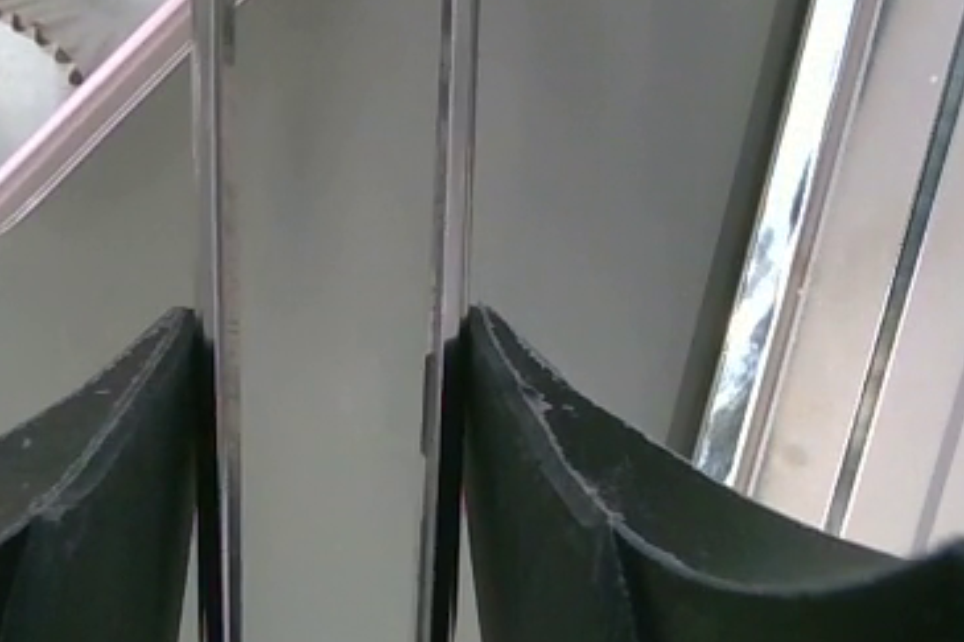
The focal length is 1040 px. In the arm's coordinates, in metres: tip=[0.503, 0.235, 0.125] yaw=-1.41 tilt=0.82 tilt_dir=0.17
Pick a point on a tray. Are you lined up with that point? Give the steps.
Tray: pixel (957, 357)
Where the gripper would land if it went straight down: (337, 249)
Gap right in the picture ≈ 0.152 m
Gap up in the picture ≈ -0.026 m
Picture right, in the arm's axes = (cos(yaw), sin(yaw)) = (cos(-1.41), sin(-1.41)) = (0.160, -0.987)
Picture up, in the arm's axes = (-sin(yaw), cos(yaw)) = (0.987, 0.160)
Move = gap right · picture right + gap up · picture up = 0.152 · (0.160, -0.987) + (-0.026) · (0.987, 0.160) = (-0.001, -0.154) m
Target = tip + move = (0.503, 0.235) + (-0.001, -0.154) = (0.502, 0.081) m
Length of the move = √((-0.001)² + (-0.154)²) = 0.154 m
Lined up (within 0.02 m)? 0.154 ≥ 0.02, so no
